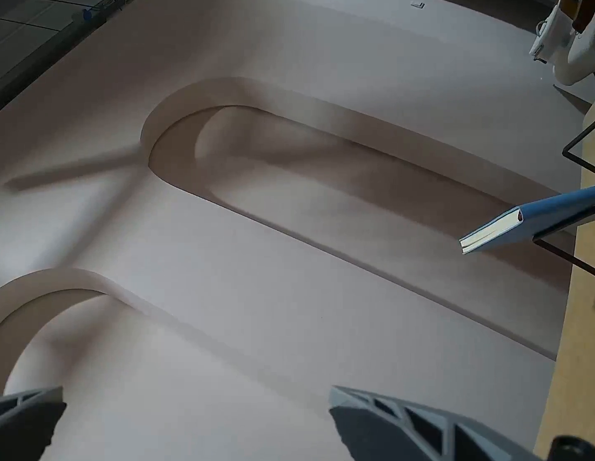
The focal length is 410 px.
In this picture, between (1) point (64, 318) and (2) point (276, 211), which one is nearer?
(1) point (64, 318)

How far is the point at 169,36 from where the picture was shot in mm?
2288

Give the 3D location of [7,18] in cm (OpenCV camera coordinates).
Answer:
(-262.8, -209.4, 325.8)

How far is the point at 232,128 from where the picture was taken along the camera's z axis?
2.162 metres

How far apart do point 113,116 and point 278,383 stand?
1464 mm

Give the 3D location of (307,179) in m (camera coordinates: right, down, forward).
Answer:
(0.058, -0.251, 2.005)

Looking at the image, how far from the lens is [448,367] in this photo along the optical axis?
1354mm

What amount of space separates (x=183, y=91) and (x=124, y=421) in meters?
1.596

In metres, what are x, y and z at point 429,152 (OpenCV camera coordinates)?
(0.615, -0.365, 2.005)

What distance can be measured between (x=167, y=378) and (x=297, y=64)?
1.701 meters

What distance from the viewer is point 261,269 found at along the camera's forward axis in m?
1.480

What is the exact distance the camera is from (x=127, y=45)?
87.59 inches

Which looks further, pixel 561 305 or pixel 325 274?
pixel 561 305

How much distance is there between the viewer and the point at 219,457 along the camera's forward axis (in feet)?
4.138

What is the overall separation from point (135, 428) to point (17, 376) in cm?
53.0

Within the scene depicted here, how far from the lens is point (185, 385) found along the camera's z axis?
137.9 cm

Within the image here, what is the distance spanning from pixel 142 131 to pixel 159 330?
0.945m

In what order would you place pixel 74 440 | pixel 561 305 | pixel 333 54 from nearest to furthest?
pixel 74 440 < pixel 561 305 < pixel 333 54

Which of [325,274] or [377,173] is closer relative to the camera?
[325,274]

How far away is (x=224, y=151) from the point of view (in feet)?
6.770

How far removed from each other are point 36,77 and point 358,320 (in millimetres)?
2112

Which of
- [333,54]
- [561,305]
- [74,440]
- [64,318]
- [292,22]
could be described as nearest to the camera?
[74,440]

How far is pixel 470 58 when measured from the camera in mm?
2359
